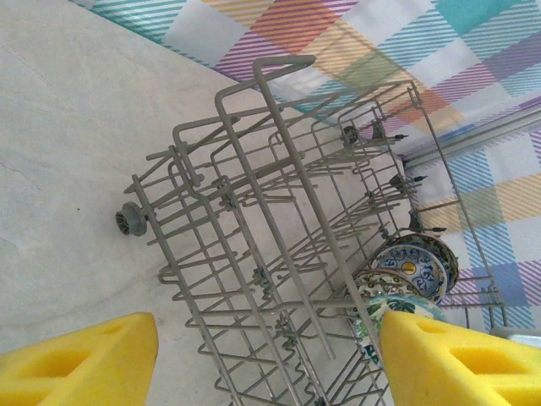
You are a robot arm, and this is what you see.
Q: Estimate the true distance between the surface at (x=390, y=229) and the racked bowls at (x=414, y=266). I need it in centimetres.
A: approx. 9.3 centimetres
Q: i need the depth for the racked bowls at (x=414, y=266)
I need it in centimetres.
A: approx. 57.4 centimetres
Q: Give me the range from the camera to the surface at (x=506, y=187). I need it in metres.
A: approx. 0.723 metres
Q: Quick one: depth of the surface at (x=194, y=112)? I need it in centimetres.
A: approx. 44.8 centimetres
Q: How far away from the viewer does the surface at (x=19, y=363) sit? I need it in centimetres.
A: approx. 6.4 centimetres
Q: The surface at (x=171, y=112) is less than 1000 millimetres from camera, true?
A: yes
